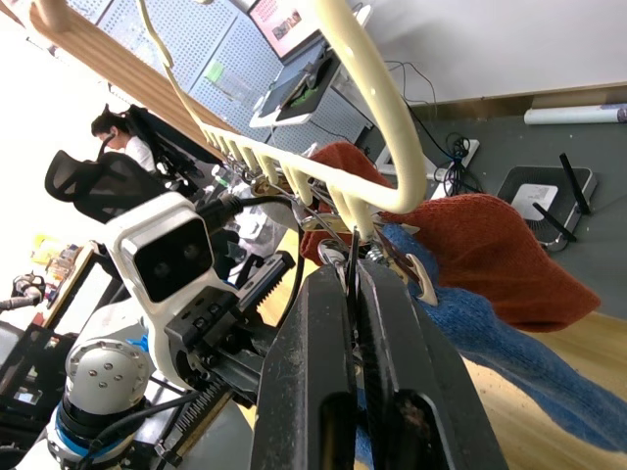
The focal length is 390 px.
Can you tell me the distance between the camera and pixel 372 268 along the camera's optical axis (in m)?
0.086

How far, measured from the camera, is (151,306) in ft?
0.675

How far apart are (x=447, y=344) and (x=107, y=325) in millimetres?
264

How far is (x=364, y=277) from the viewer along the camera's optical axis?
8.5 centimetres

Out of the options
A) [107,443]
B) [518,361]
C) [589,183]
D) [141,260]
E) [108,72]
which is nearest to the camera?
[518,361]

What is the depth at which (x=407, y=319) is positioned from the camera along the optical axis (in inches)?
2.77

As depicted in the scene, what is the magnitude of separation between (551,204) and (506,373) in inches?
41.62

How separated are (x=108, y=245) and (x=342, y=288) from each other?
0.151 m

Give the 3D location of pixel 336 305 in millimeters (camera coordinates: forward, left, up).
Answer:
(75, -4, -14)

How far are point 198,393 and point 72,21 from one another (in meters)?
0.469

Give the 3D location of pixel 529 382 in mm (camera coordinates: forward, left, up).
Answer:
(142, -81, -56)

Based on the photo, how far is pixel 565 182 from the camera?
102.1 cm

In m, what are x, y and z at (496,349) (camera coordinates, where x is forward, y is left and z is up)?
(0.131, -0.063, -0.040)

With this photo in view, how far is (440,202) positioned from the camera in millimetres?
151

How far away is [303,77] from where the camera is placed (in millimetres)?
1188

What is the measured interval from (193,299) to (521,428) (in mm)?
272

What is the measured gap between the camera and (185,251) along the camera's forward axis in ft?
0.656

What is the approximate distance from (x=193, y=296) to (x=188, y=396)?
0.172ft

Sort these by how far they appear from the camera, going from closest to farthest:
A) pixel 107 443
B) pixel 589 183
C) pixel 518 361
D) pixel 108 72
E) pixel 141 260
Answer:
pixel 518 361, pixel 141 260, pixel 107 443, pixel 108 72, pixel 589 183

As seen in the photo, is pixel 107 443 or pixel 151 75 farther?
pixel 151 75

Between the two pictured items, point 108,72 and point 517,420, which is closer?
point 517,420

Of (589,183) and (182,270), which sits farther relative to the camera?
(589,183)

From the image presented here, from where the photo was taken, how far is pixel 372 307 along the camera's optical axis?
0.075 m
